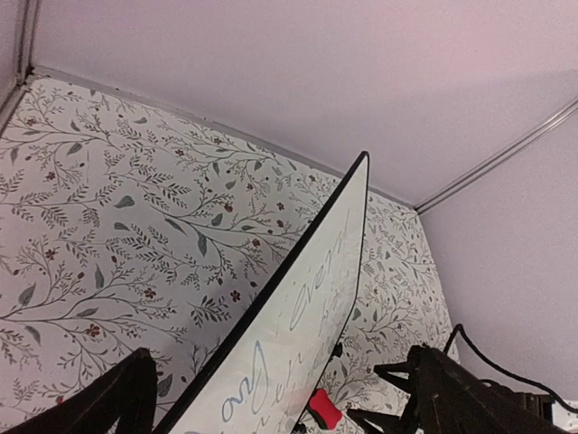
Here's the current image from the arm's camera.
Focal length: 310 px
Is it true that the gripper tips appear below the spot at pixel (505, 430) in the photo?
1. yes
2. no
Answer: 2. no
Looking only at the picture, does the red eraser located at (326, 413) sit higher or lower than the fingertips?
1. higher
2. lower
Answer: 2. lower
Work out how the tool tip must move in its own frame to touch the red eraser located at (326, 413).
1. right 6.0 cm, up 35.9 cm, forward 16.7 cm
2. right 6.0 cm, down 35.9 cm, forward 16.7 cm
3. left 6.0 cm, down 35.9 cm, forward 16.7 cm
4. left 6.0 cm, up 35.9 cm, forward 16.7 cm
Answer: 2. right 6.0 cm, down 35.9 cm, forward 16.7 cm
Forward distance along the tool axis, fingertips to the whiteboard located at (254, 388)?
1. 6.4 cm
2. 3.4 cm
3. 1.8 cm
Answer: 1. 6.4 cm
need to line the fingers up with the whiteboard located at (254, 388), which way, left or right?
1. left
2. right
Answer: 1. left
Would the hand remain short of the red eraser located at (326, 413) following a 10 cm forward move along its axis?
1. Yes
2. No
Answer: 1. Yes
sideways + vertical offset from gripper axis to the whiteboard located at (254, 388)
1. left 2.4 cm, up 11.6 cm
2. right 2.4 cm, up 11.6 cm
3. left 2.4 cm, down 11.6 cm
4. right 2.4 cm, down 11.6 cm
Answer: 3. left 2.4 cm, down 11.6 cm
